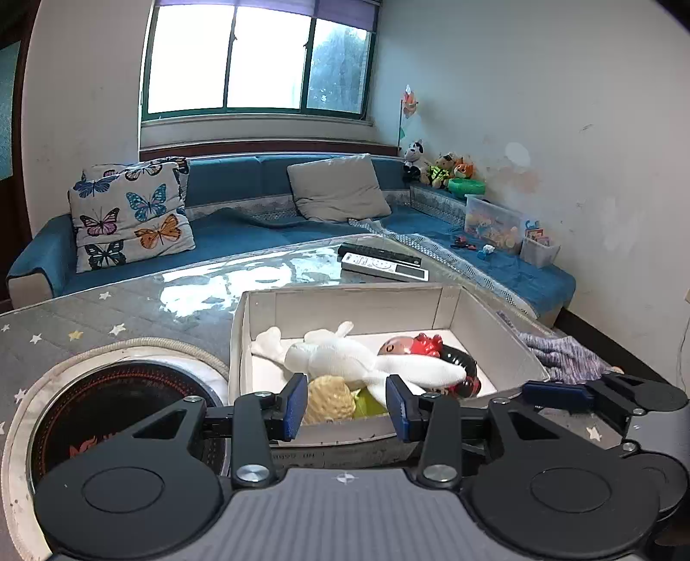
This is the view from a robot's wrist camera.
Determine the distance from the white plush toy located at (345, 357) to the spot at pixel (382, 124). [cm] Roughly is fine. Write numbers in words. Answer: Two hundred ninety-five centimetres.
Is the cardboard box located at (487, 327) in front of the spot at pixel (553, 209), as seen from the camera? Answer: Yes.
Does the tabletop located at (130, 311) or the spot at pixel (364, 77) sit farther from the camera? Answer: The spot at pixel (364, 77).
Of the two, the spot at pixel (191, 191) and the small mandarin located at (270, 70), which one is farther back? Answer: No small mandarin in this image.
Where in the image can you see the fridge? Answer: Not in the image.
